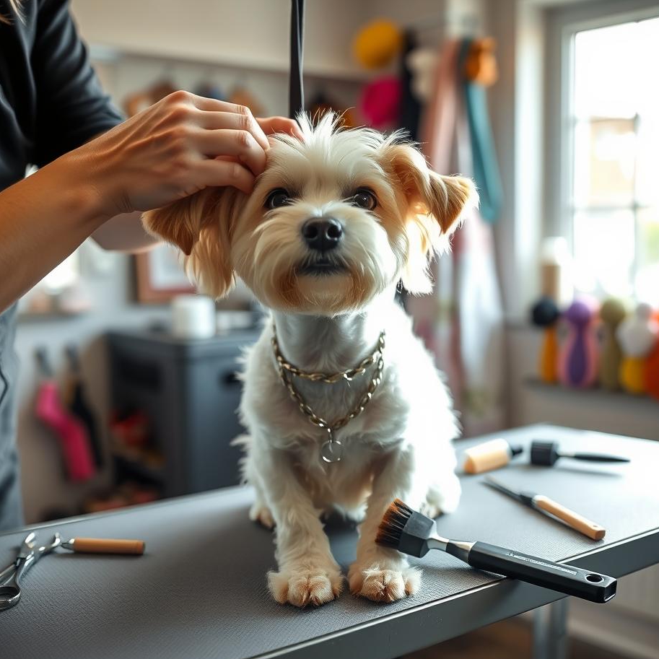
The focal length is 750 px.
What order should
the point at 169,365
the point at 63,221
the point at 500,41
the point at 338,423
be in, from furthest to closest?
the point at 500,41 → the point at 169,365 → the point at 338,423 → the point at 63,221

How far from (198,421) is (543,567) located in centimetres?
166

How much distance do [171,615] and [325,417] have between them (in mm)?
282

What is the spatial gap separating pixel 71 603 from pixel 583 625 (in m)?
2.05

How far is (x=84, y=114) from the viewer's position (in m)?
1.06

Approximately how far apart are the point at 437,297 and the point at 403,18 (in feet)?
3.74

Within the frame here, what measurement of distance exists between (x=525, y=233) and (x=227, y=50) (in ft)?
4.17

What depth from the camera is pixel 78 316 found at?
8.65 ft

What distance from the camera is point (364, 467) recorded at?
945 millimetres

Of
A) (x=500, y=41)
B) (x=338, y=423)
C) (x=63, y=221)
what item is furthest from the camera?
(x=500, y=41)

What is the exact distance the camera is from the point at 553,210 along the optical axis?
277 centimetres

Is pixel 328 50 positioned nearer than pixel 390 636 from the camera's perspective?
No

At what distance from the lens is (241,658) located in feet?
2.16

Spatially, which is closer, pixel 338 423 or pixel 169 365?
pixel 338 423

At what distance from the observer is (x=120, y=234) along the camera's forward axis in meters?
1.07

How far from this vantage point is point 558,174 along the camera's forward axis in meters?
2.74

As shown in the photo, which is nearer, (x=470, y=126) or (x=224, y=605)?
(x=224, y=605)

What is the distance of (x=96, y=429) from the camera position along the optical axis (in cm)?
264

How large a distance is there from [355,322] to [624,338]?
153cm

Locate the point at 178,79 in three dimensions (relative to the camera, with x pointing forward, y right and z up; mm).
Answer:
(2750, -557, 921)

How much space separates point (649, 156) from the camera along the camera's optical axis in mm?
2474

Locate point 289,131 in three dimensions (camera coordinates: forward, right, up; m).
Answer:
(0.91, -0.05, 0.24)

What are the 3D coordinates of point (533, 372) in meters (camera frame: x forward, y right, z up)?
(2.67, 0.73, -0.15)
